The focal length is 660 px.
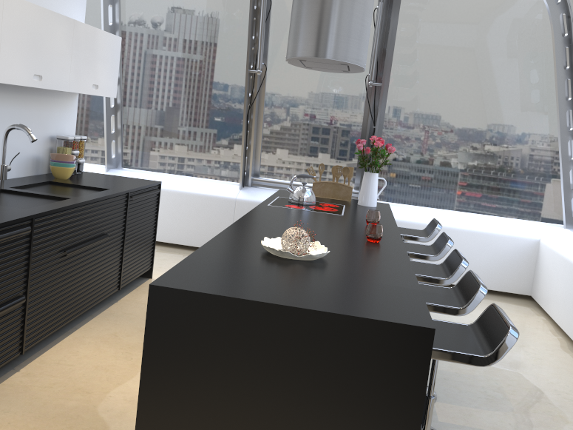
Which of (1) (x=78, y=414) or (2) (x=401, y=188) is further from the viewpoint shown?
(2) (x=401, y=188)

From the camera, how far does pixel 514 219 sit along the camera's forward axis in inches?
279

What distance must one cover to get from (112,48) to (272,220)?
226 centimetres

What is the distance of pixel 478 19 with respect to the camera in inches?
249

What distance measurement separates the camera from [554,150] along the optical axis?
673 centimetres

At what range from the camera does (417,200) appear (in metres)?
7.15

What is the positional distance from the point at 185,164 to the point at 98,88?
231cm

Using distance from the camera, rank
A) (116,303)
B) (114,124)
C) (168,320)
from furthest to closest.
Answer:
1. (114,124)
2. (116,303)
3. (168,320)

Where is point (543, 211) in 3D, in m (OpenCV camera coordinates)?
(2.68, -0.04, 7.00)

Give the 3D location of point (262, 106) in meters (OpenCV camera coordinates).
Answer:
(-0.25, -1.15, 6.95)

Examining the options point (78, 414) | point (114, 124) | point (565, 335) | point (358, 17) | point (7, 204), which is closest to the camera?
point (78, 414)

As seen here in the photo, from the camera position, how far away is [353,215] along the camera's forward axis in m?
4.91

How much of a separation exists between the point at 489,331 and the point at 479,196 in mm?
4717

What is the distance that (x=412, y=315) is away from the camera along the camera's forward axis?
2.37m

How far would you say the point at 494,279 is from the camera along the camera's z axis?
667 centimetres

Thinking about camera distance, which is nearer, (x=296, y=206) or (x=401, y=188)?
(x=296, y=206)

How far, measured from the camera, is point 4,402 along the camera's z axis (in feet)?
10.3

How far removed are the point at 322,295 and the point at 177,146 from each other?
512 cm

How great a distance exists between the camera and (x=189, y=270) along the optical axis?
2616mm

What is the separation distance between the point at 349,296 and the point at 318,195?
3.35m

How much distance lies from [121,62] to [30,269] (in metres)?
4.09

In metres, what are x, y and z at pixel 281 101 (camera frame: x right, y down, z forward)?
(-0.06, -1.21, 6.92)

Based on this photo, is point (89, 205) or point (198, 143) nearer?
point (89, 205)
